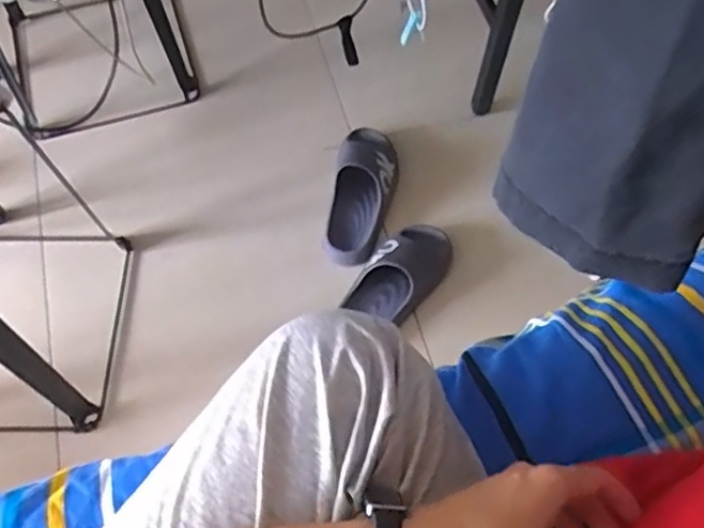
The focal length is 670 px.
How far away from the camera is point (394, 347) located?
45.2 cm

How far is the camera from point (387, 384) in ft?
1.408

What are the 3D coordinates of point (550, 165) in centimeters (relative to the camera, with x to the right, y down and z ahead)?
(7.6, -3.8, 25.7)

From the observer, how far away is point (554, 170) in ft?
0.841

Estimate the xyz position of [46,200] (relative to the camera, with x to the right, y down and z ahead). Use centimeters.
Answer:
(-54.7, -11.4, 120.9)

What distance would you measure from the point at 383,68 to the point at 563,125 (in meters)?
1.204

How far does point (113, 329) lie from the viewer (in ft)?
3.663

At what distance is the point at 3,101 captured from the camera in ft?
2.571

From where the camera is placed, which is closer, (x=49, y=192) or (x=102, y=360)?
(x=102, y=360)

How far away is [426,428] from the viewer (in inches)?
17.74

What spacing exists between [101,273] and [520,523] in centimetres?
92.0

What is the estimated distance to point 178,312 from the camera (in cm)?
114.0

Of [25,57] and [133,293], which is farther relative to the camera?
[25,57]

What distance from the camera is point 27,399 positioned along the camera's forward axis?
1.068 metres

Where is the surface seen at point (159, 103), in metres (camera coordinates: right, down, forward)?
(-0.370, -0.311, 1.301)

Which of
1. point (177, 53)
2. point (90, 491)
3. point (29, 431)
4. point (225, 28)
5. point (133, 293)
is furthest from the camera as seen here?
point (225, 28)

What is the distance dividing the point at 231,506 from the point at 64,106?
1207 mm

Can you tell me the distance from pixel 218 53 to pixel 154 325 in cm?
60.0

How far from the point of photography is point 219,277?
1166mm

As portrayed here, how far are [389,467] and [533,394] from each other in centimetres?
17.6

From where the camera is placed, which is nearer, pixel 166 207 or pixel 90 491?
pixel 90 491

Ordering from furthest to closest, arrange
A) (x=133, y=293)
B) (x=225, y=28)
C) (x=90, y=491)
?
(x=225, y=28), (x=133, y=293), (x=90, y=491)
